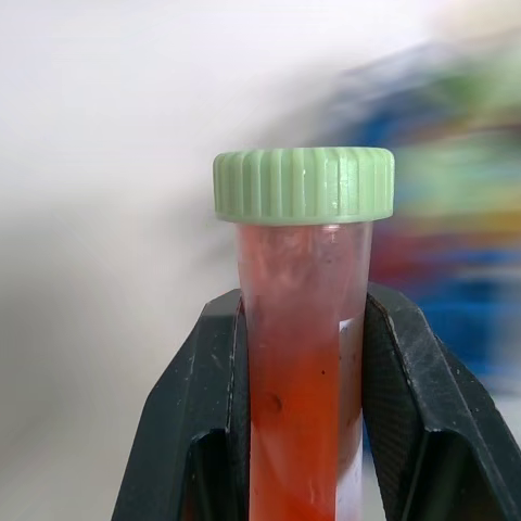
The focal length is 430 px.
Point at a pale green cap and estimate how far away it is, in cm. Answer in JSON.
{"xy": [270, 187], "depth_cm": 7.1}
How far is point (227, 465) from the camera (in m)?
0.06
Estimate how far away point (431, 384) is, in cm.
6.2
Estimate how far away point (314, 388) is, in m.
0.08
